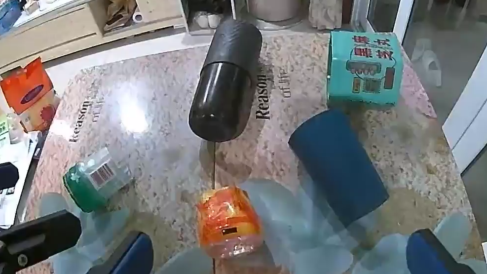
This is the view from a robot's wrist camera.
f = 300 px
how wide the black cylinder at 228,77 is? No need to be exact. About 3 in
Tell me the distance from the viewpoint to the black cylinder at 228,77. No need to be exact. About 15 in
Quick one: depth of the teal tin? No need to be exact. About 14 in
